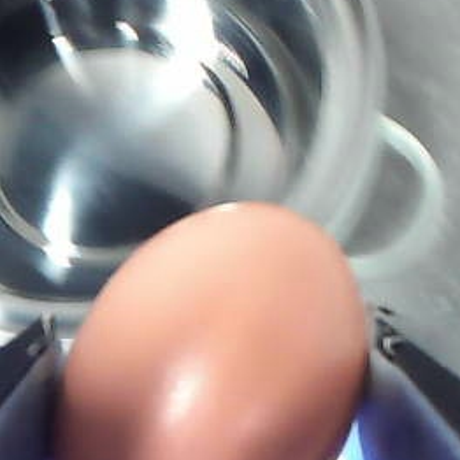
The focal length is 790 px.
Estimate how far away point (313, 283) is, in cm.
12.0
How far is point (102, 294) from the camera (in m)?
0.126
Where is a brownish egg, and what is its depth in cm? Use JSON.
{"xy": [216, 364], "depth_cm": 10.7}
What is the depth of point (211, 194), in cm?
41.7
